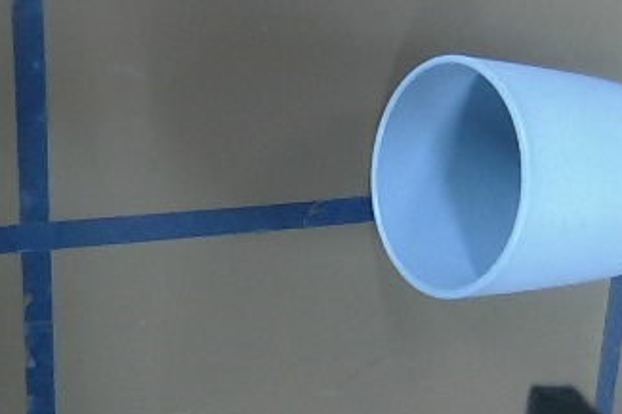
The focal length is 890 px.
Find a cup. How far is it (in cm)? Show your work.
Pixel: (525, 178)
Edges: (553, 71), (553, 285)
Size in pixels = 285 - 71 = 214 px
Real size ≈ 6.7 cm
Distance = focal length * real size / size in pixels = 890 * 6.7 / 214 = 27.9 cm
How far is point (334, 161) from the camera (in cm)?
32.1
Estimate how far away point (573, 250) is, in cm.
27.2
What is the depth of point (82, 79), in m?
0.289
